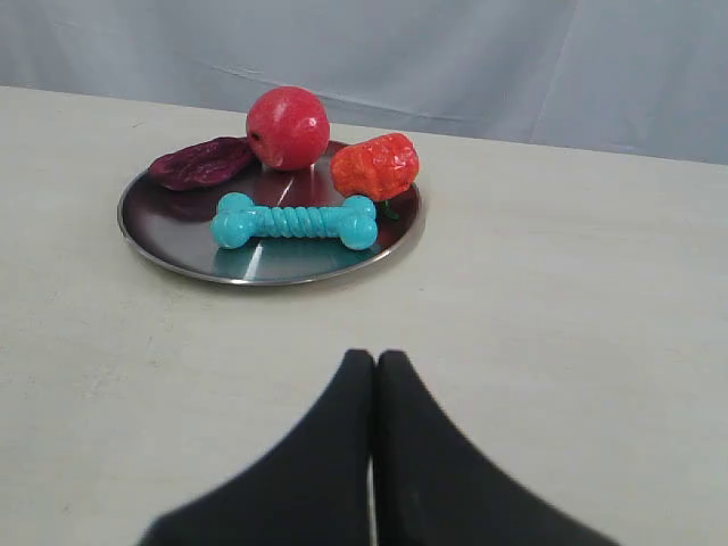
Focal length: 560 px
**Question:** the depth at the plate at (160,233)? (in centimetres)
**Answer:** 46.8cm

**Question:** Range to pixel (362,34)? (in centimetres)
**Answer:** 98.2cm

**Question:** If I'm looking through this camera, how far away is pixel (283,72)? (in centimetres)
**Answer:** 103.8cm

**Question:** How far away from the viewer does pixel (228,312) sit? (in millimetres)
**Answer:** 399mm

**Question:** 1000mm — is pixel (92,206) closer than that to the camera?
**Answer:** yes

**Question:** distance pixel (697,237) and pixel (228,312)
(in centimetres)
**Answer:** 41.3cm

